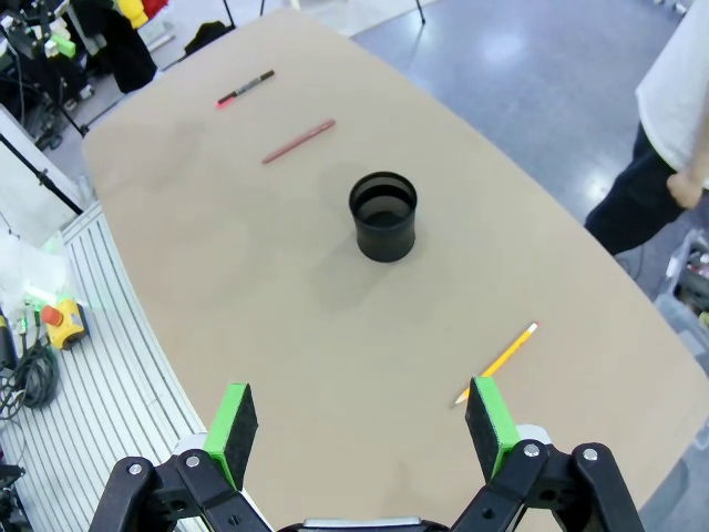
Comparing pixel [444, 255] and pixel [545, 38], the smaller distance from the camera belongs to pixel [444, 255].
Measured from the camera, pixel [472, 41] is 2.03 meters away.
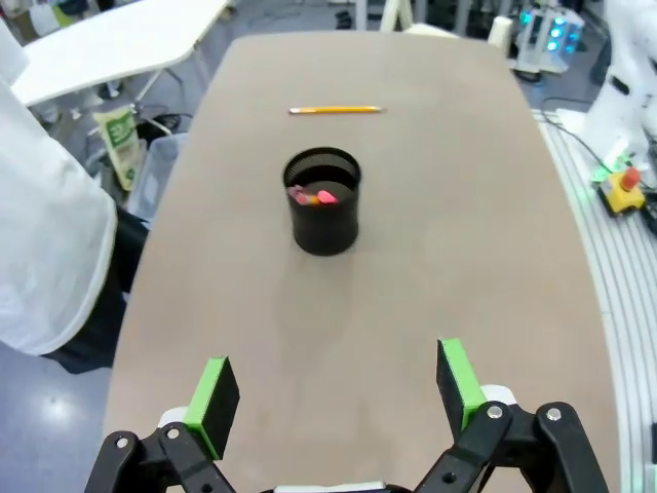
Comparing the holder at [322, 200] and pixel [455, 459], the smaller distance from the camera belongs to pixel [455, 459].
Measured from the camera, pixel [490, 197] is 0.48 meters away.
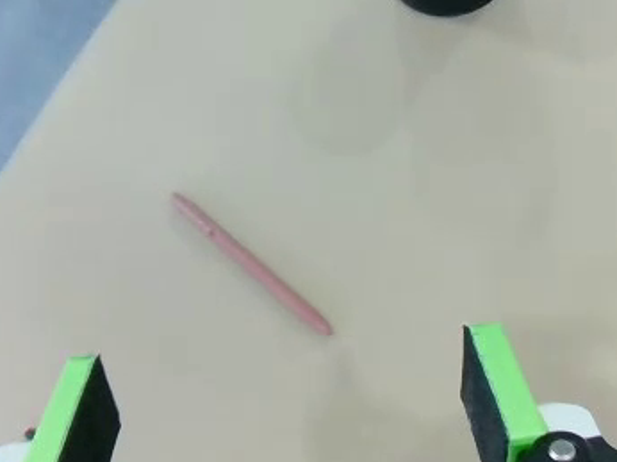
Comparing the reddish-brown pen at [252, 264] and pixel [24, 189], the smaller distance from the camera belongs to the reddish-brown pen at [252, 264].
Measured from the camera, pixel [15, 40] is 2.00 meters away.
